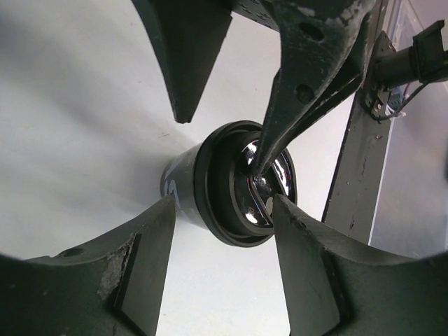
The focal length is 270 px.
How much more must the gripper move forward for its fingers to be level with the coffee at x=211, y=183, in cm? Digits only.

2.5

